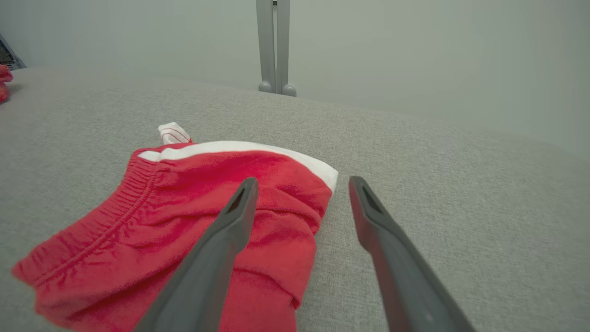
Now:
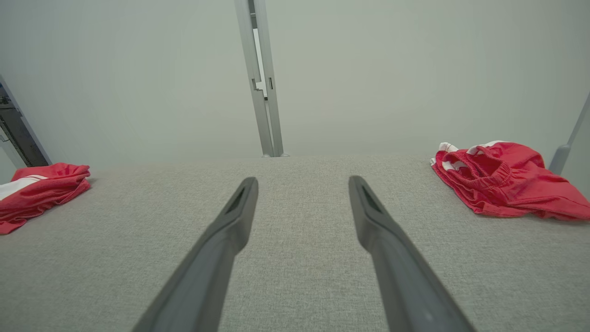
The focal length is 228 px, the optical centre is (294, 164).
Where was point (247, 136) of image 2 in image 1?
[243, 52]
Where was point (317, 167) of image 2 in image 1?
[325, 126]
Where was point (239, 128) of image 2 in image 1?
[234, 38]
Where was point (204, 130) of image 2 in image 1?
[188, 32]
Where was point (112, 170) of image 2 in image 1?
[46, 76]
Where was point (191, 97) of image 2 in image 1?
out of view
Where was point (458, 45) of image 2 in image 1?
out of view
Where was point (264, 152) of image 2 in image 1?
[263, 76]
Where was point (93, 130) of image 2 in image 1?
[51, 13]
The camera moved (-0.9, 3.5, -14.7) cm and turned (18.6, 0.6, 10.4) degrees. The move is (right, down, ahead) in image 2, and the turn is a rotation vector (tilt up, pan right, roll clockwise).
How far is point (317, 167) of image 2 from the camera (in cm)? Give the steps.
In image 1: (325, 126)
Lens distortion: small
With the camera's turn undone = (325, 126) rotated by (-18.6, -0.6, -10.4) degrees = (322, 195)
Disparity in y = 195 - 167 = 28 px
Pixels from centre = 195 - 164 = 31 px
Depth = (focal length * move down - pixels from centre * move ahead) / disparity = (228 * 3.5 - 31 * (-14.7)) / 28 = (798 - (-455.7)) / 28 = 1253.7 / 28 = 44.8 cm
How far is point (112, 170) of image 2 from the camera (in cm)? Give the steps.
In image 1: (46, 76)
Lens distortion: too large to triangulate
Depth ~ 52.5 cm
